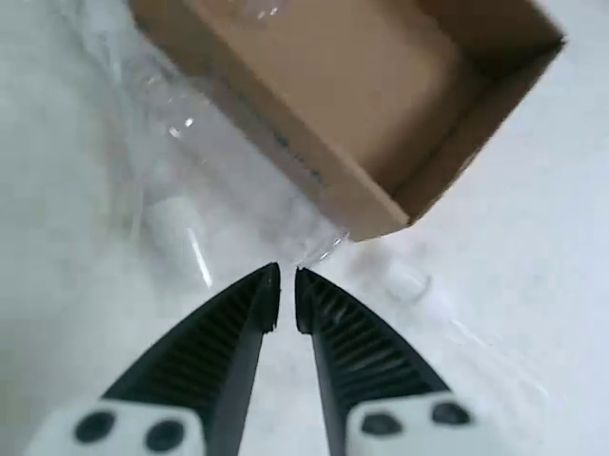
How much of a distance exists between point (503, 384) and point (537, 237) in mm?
91

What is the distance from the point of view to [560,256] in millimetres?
265

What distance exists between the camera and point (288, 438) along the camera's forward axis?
0.200 metres

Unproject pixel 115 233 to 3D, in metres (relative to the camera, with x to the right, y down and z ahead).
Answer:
(-0.088, 0.002, 0.192)

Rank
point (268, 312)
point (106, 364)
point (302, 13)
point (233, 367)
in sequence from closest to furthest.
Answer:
point (233, 367) → point (268, 312) → point (106, 364) → point (302, 13)

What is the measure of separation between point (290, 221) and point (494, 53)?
15.7cm

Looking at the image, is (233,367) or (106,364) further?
(106,364)

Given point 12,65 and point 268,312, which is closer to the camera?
point 268,312

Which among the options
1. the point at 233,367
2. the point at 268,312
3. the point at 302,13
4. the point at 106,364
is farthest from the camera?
the point at 302,13

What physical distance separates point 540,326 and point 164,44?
253 mm

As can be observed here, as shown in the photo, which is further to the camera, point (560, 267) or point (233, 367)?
point (560, 267)

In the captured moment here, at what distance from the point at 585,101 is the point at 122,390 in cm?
34.3

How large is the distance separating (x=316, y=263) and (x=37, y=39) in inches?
6.72

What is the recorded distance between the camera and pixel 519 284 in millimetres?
252

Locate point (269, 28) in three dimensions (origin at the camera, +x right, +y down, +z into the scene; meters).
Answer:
(-0.024, -0.110, 0.236)

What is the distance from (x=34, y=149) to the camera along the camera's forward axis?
190 mm

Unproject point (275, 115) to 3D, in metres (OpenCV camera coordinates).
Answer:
(-0.016, -0.048, 0.182)

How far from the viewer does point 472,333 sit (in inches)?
9.31

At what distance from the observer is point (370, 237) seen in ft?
0.688

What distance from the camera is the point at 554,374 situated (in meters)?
0.246

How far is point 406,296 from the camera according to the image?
22.9 cm

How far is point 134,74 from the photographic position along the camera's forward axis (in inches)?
8.30

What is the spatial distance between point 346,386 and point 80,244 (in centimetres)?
14.9
